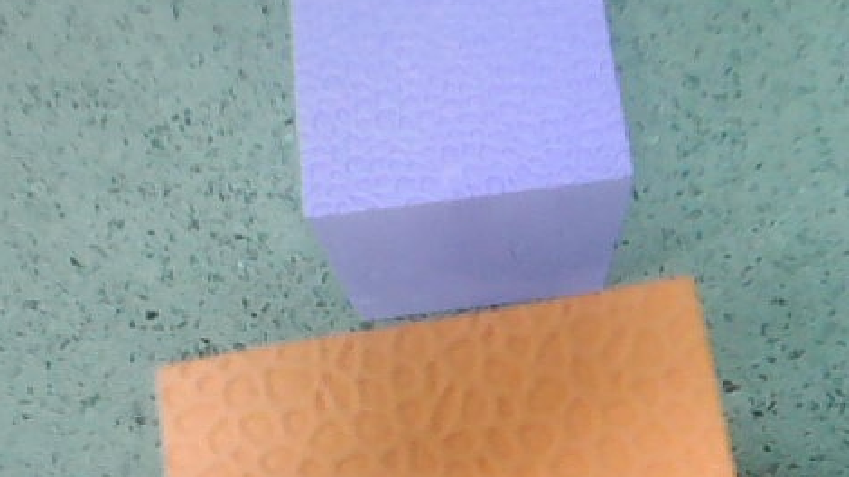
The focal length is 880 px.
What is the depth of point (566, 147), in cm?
16.4
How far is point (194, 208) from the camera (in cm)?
23.2
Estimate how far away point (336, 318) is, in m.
0.22
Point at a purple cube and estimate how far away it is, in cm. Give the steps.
Position in the image: (466, 170)
Edges: (301, 142), (621, 119)
Size in pixels = sqrt((621 - 301)**2 + (142 - 119)**2) = 321 px
Physical size ~ 6.0 cm
Distance = focal length * physical size / size in pixels = 880 * 6.0 / 321 = 16.4 cm
